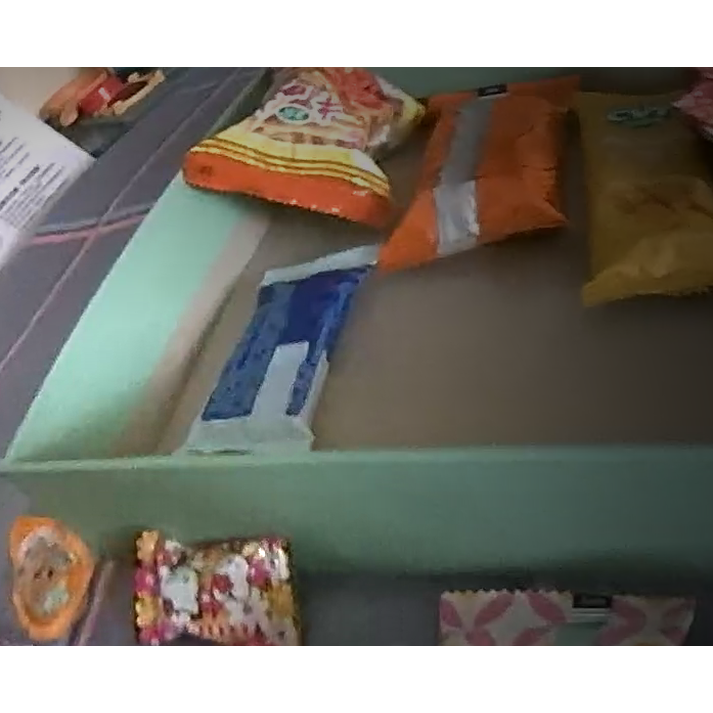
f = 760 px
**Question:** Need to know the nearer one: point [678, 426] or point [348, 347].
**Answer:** Point [678, 426]

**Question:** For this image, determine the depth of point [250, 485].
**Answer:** 7 inches

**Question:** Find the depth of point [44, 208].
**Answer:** 24 inches

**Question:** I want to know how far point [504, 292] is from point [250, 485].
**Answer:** 4 inches

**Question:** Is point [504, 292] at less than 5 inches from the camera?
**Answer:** No

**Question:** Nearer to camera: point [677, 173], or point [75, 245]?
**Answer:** Point [677, 173]

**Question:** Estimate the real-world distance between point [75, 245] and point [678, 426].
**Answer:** 15 inches

